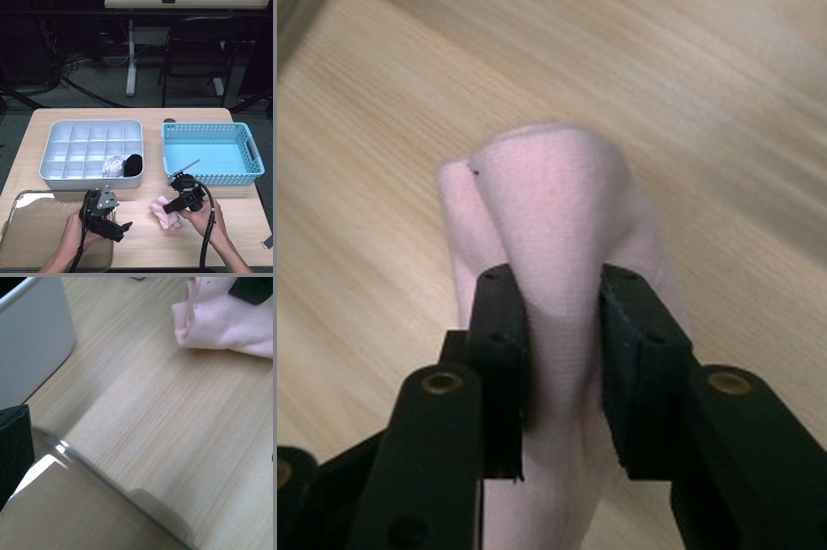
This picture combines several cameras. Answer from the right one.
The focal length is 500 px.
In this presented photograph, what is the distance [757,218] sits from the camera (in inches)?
5.57

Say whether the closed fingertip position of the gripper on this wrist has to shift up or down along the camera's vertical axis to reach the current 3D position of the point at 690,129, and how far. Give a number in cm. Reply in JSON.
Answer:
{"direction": "up", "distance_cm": 4.8}

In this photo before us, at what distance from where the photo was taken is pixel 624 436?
78 millimetres

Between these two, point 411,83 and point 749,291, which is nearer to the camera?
point 749,291

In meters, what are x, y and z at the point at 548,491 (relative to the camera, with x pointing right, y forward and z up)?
(-0.001, 0.094, -0.041)

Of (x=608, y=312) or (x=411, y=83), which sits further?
(x=411, y=83)

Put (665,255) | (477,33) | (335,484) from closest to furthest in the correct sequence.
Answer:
(335,484), (665,255), (477,33)

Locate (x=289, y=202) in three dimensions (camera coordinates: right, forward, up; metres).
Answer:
(-0.098, 0.178, 0.027)

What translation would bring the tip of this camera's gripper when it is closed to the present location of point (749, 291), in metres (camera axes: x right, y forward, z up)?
(0.054, 0.028, 0.002)

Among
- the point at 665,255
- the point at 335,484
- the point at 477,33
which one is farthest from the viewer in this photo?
the point at 477,33

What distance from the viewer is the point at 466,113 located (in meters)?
0.163

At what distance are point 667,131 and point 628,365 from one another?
93mm

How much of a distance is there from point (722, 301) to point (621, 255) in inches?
1.85

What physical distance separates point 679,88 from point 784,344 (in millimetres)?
78

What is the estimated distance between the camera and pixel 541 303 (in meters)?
0.091

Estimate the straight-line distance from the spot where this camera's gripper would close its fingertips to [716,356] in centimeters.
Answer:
5.6

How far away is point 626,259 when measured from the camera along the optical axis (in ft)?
0.367

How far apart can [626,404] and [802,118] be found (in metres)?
0.105

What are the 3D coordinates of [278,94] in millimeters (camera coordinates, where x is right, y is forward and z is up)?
(-105, 182, 69)

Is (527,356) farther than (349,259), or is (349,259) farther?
(349,259)

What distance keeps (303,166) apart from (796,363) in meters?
0.174

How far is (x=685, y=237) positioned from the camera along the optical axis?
5.73 inches

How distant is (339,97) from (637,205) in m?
0.122

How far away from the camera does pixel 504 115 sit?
0.160 meters

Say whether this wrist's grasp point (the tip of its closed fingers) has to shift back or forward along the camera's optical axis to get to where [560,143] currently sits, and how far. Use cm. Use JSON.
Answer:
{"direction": "back", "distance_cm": 2.1}

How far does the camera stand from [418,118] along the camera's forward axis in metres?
0.167

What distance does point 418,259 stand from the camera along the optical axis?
0.538 ft
